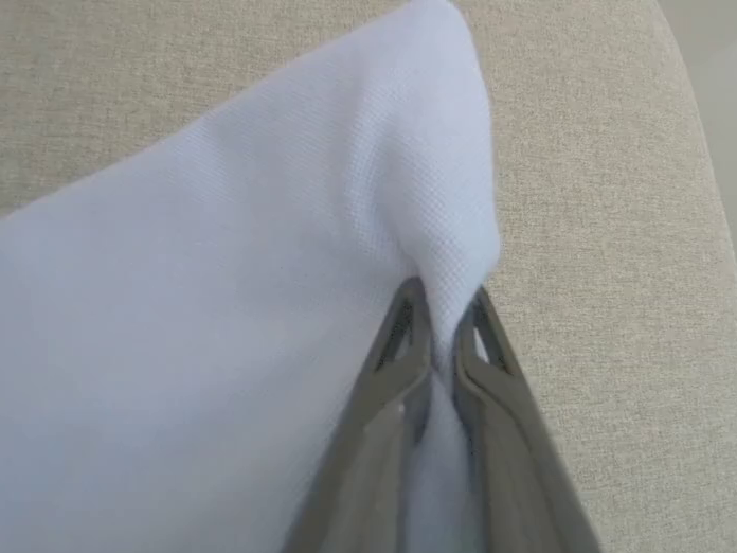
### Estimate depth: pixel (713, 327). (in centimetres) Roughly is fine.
About 26 centimetres.

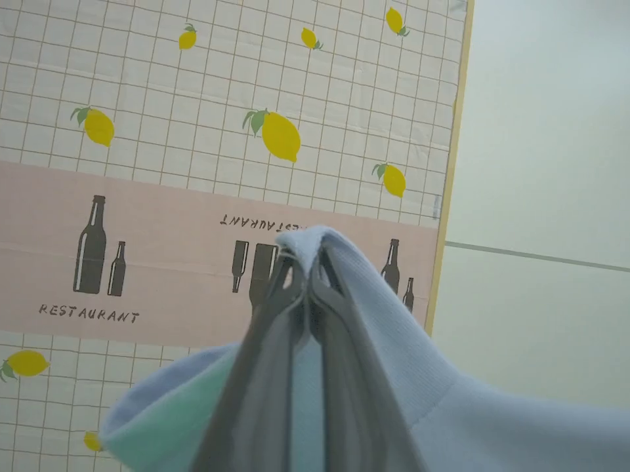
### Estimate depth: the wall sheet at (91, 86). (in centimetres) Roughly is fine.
About 56 centimetres.

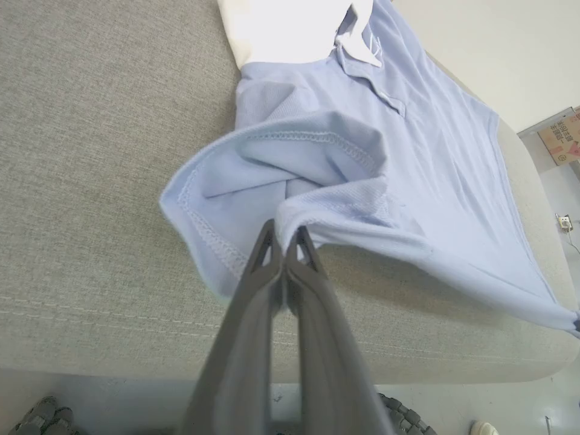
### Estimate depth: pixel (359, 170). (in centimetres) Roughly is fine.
About 16 centimetres.

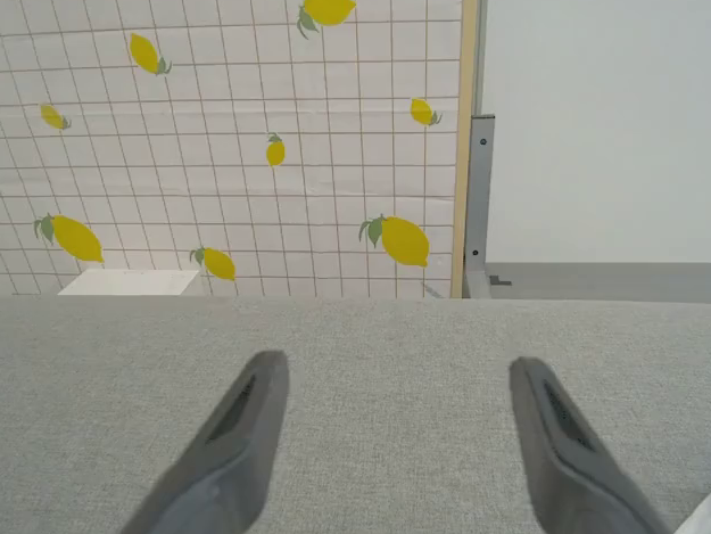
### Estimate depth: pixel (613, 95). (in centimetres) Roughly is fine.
About 100 centimetres.

